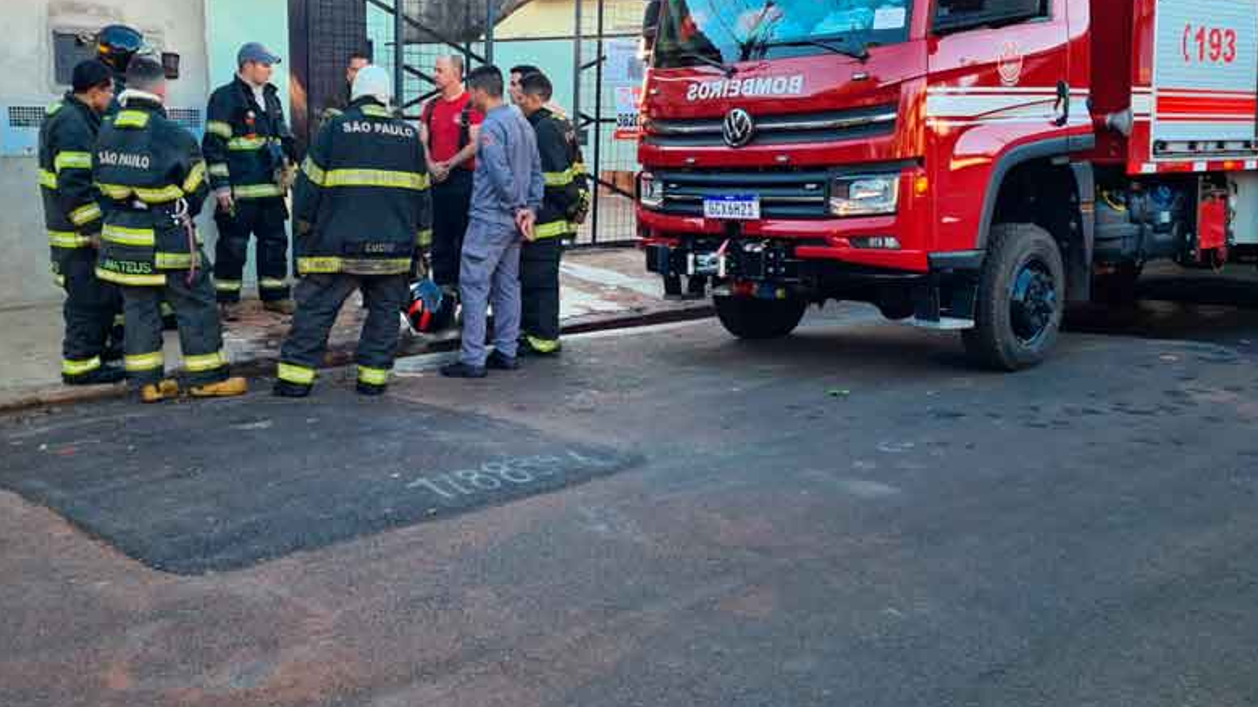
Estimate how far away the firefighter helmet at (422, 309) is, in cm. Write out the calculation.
Edges: (425, 277), (425, 334)
True size ≈ 38.2 cm
Size in pixels = 334 − 277 = 57 px
Focal length ≈ 1320 px
Depth = focal length × true size ÷ size in pixels = 1320 × 38.2 ÷ 57 = 884.6 cm
